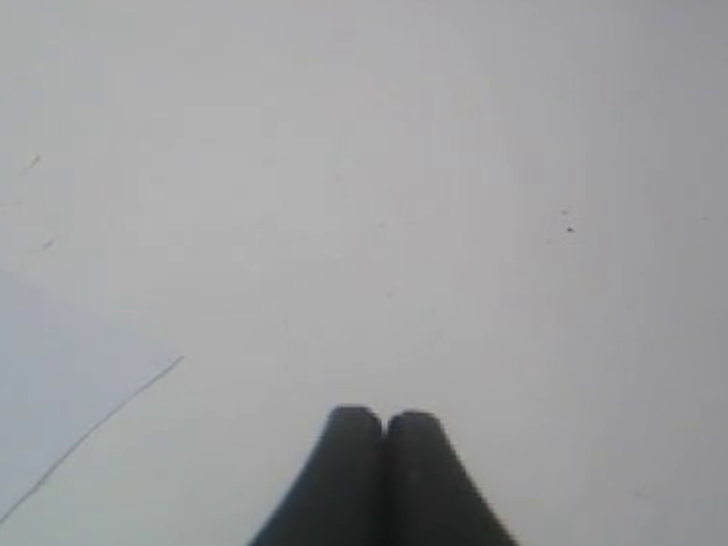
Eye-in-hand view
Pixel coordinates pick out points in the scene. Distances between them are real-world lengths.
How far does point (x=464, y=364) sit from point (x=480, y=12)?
Somewhere around 29.8 centimeters.
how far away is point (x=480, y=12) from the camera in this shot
I'd say 57.8 centimeters.
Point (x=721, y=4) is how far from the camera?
Estimated at 59.1 centimeters.
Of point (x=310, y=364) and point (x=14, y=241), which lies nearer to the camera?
Point (x=310, y=364), it seems.
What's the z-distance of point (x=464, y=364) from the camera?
Around 35.2 centimeters.
